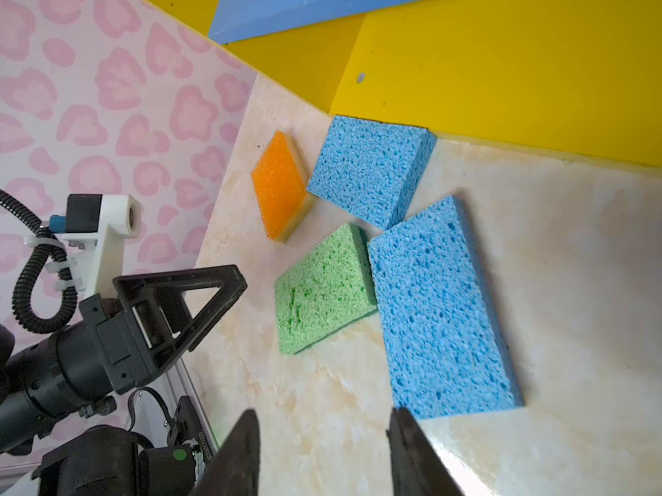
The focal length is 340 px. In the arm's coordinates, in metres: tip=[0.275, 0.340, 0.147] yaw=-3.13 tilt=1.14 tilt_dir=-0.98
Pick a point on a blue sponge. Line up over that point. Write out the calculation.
Blue sponge: pixel (373, 155)
Going straight down, the gripper lands at: (509, 407)
Error right in the image ≈ -0.069 m
Error up in the image ≈ 0.175 m
Image right, in the arm's axes = (cos(yaw), sin(yaw)) = (cos(-3.13), sin(-3.13)) = (-1.000, -0.012)
Image up, in the arm's axes = (-sin(yaw), cos(yaw)) = (0.012, -1.000)
Move = error right × image right + error up × image up = -0.069 × (-1.000, -0.012) + 0.175 × (0.012, -1.000) = (0.071, -0.174) m
Target = tip + move = (0.275, 0.340) + (0.071, -0.174) = (0.346, 0.166) m
Distance to move = √(0.071² + (-0.174)²) = 0.188 m
Lined up before moving (within 0.02 m)? 0.188 ≥ 0.02, so no
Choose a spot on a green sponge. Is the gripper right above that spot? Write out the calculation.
Green sponge: pixel (323, 290)
Going straight down, the gripper lands at: (509, 407)
Error right in the image ≈ -0.132 m
Error up in the image ≈ 0.080 m
Image right, in the arm's axes = (cos(yaw), sin(yaw)) = (cos(-3.13), sin(-3.13)) = (-1.000, -0.012)
Image up, in the arm's axes = (-sin(yaw), cos(yaw)) = (0.012, -1.000)
Move = error right × image right + error up × image up = -0.132 × (-1.000, -0.012) + 0.080 × (0.012, -1.000) = (0.133, -0.078) m
Target = tip + move = (0.275, 0.340) + (0.133, -0.078) = (0.408, 0.262) m
Distance to move = √(0.133² + (-0.078)²) = 0.154 m
Lined up (within 0.02 m)? 0.154 ≥ 0.02, so no
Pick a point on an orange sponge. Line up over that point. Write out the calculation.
Orange sponge: pixel (280, 176)
Going straight down, the gripper lands at: (509, 407)
Error right in the image ≈ -0.202 m
Error up in the image ≈ 0.216 m
Image right, in the arm's axes = (cos(yaw), sin(yaw)) = (cos(-3.13), sin(-3.13)) = (-1.000, -0.012)
Image up, in the arm's axes = (-sin(yaw), cos(yaw)) = (0.012, -1.000)
Move = error right × image right + error up × image up = -0.202 × (-1.000, -0.012) + 0.216 × (0.012, -1.000) = (0.205, -0.214) m
Target = tip + move = (0.275, 0.340) + (0.205, -0.214) = (0.480, 0.126) m
Distance to move = √(0.205² + (-0.214)²) = 0.296 m
Lined up before moving (within 0.02 m)? 0.296 ≥ 0.02, so no
